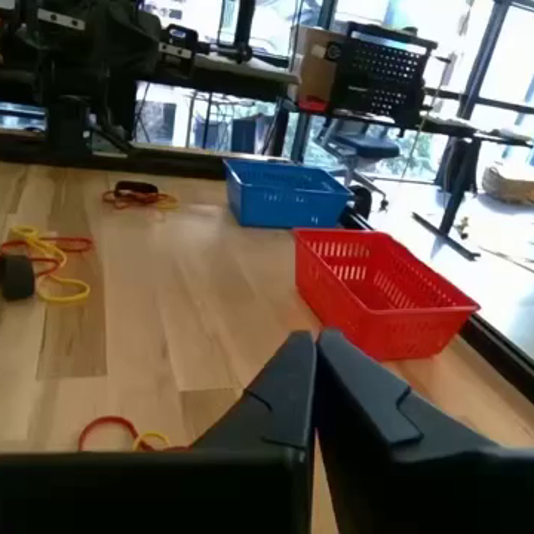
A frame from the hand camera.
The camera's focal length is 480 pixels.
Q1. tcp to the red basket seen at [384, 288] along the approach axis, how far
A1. 36.0 cm

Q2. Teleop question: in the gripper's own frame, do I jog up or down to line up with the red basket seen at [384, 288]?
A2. down

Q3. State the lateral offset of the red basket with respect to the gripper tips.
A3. 10.2 cm to the right

